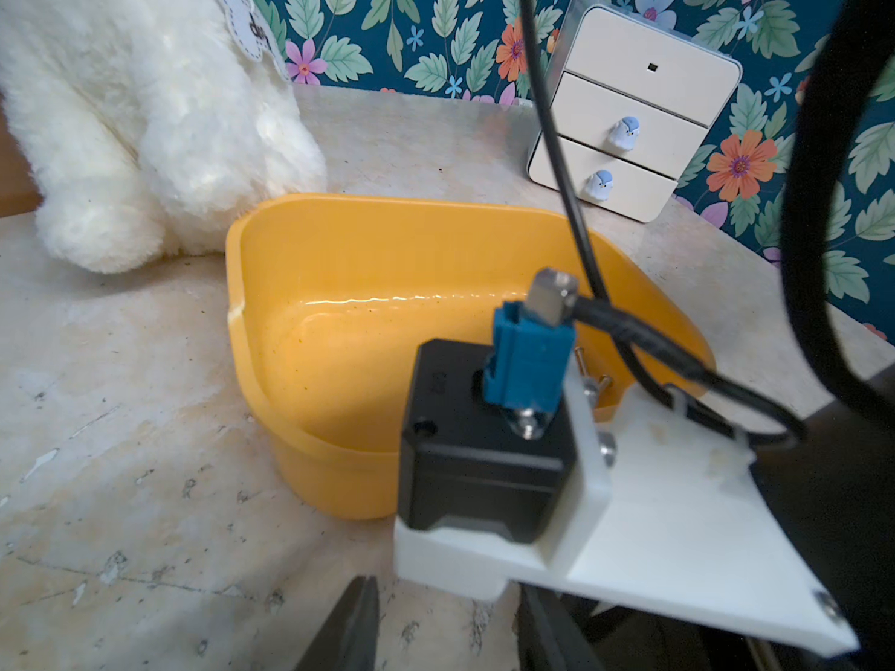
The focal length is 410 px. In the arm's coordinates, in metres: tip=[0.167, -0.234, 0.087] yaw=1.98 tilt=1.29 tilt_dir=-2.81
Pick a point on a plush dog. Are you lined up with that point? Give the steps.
Plush dog: at (156, 127)
Going straight down, the gripper lands at: (456, 591)
Offset right in the image ≈ -0.131 m
Offset up in the image ≈ 0.145 m
Image right, in the arm's axes = (cos(yaw), sin(yaw)) = (cos(1.98), sin(1.98)) = (-0.398, 0.917)
Image up, in the arm's axes = (-sin(yaw), cos(yaw)) = (-0.917, -0.398)
Move = offset right · image right + offset up · image up = -0.131 · (-0.398, 0.917) + 0.145 · (-0.917, -0.398) = (-0.081, -0.178) m
New position = tip + move = (0.167, -0.234) + (-0.081, -0.178) = (0.086, -0.412) m
Distance to move = √((-0.081)² + (-0.178)²) = 0.196 m
Lined up (within 0.02 m)? 0.196 ≥ 0.02, so no
